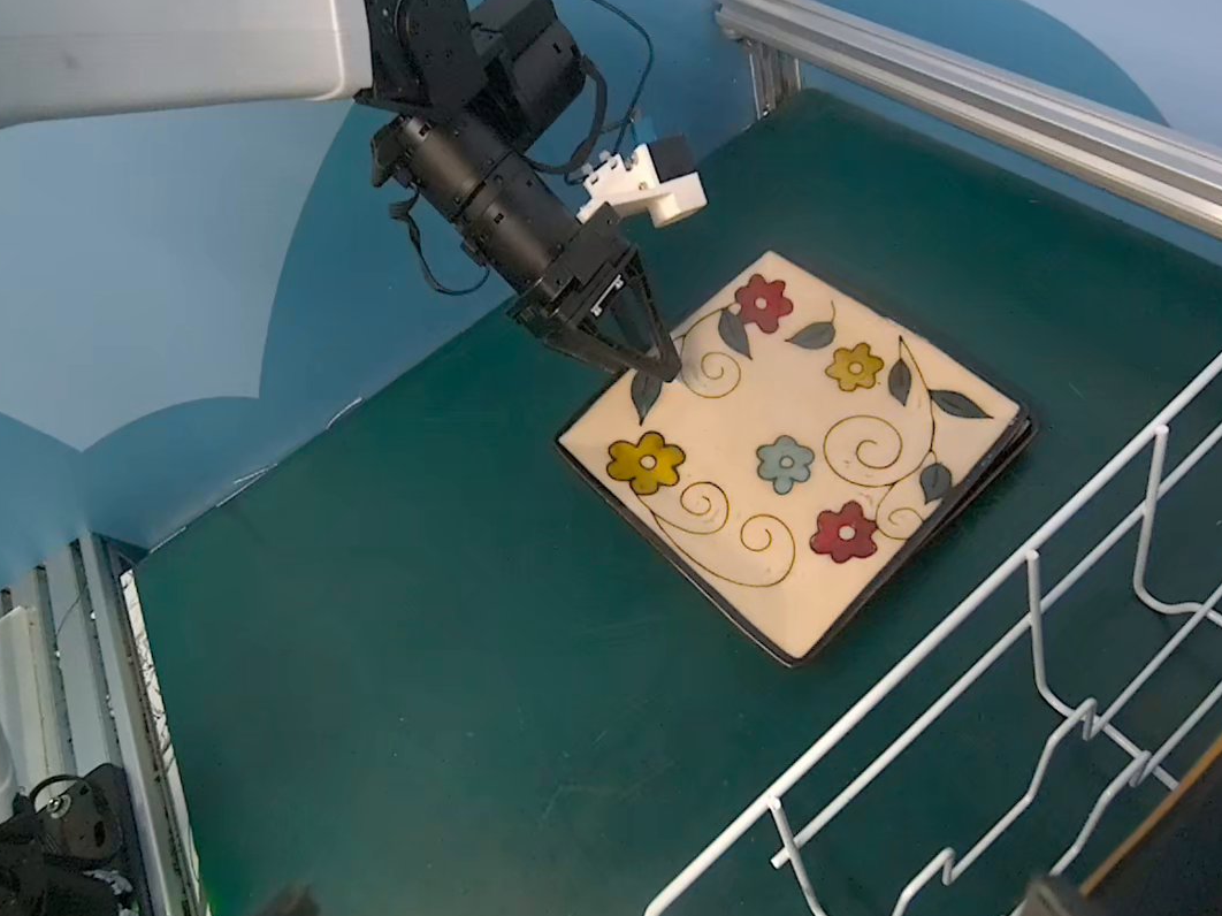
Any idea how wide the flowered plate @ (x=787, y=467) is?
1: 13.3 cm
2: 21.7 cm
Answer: 2
